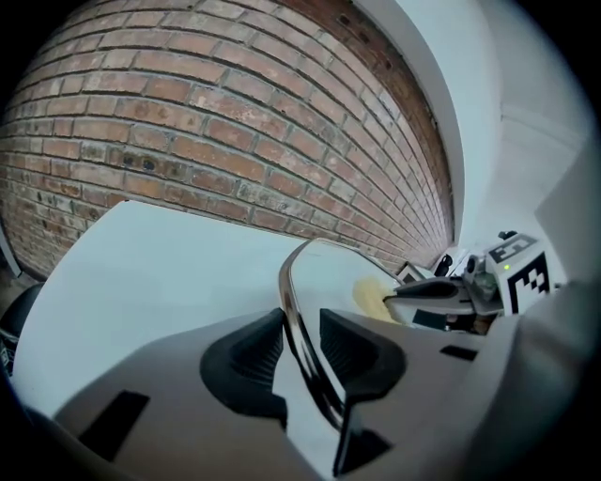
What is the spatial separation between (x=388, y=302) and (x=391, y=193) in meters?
0.575

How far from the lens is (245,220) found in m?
0.394

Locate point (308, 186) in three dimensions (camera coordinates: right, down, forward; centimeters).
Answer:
(2.6, -16.0, 40.5)

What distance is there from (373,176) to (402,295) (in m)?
0.462

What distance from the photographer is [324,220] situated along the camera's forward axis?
19.78 inches

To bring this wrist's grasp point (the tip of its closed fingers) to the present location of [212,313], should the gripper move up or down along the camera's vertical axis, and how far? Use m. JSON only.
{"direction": "down", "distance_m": 0.023}

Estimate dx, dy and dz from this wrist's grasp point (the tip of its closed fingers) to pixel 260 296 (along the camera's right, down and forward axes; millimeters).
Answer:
(-59, 20, 66)

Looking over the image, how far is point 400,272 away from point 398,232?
666 millimetres

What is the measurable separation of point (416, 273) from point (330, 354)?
143.5cm

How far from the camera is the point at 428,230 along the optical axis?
38.75 inches

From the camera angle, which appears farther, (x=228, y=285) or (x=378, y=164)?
(x=378, y=164)

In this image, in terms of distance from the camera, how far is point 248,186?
34.4 cm

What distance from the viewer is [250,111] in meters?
0.243

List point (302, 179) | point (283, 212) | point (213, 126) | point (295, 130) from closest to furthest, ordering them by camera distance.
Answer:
point (213, 126) < point (295, 130) < point (302, 179) < point (283, 212)

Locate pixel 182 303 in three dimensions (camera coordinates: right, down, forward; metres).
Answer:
(-0.121, 0.066, 0.115)

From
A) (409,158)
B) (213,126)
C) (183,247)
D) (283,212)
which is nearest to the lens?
(183,247)

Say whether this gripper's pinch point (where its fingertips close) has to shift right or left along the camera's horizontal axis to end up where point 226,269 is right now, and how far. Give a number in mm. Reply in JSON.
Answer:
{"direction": "left", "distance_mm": 109}

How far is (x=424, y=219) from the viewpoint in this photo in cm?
83.4

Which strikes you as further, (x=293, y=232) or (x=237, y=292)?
(x=293, y=232)

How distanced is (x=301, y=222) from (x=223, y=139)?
0.324 meters

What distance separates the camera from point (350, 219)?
1.798 ft

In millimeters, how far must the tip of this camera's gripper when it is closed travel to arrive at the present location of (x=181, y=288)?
139

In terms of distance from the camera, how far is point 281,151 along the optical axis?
1.056 feet

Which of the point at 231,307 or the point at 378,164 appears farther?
the point at 378,164

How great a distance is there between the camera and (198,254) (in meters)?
0.176

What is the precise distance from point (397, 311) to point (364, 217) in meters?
0.502

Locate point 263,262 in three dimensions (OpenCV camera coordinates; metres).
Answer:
(-0.061, 0.037, 0.232)
